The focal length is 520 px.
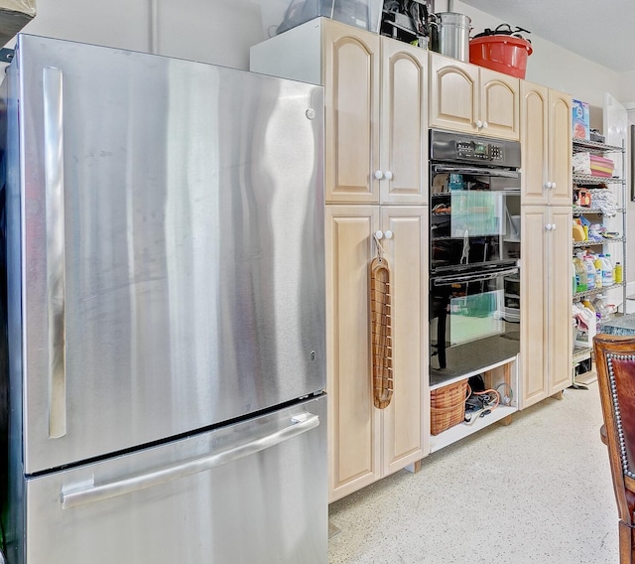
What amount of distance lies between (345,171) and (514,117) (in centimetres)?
135

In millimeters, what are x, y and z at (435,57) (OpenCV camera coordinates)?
(528, -1010, 2348)

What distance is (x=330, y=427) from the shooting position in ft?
6.67

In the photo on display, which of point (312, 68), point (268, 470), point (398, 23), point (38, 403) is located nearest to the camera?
point (38, 403)

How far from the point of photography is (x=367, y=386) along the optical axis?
7.09 ft

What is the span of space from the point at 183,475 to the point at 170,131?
871mm

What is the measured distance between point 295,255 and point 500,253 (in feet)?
5.32

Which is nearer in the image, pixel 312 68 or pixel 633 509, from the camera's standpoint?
pixel 633 509

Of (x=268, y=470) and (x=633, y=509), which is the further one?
(x=268, y=470)

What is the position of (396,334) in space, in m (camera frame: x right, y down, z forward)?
(0.34, 0.23, 2.28)

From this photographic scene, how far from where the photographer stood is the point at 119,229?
4.08 ft

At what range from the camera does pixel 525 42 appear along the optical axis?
2889 millimetres

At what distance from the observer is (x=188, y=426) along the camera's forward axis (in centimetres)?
138

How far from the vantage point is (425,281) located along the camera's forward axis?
2.38m

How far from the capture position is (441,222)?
243cm

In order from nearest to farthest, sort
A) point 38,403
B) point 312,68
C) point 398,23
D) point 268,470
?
point 38,403 < point 268,470 < point 312,68 < point 398,23

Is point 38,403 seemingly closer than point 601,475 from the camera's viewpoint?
Yes

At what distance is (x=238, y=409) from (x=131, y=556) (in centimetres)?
44

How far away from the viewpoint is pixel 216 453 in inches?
55.4

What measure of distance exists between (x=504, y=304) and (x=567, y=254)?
795mm

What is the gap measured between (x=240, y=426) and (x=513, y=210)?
82.2 inches

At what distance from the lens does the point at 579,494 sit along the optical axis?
7.50 feet

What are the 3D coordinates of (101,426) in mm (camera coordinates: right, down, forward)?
(-514, 344, 1244)
